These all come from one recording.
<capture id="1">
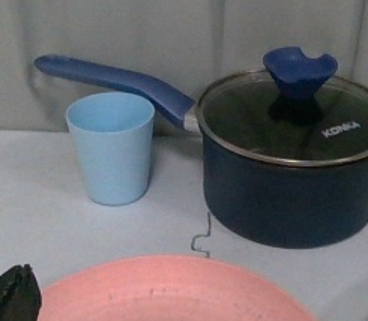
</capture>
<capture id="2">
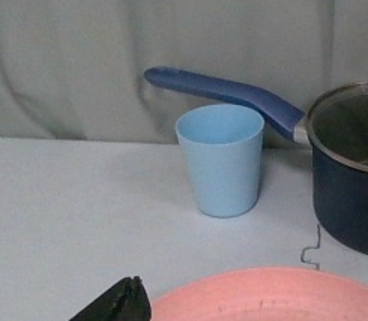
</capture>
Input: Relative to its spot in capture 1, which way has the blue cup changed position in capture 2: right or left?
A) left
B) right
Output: B) right
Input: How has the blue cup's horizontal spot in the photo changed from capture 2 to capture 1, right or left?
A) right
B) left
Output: B) left
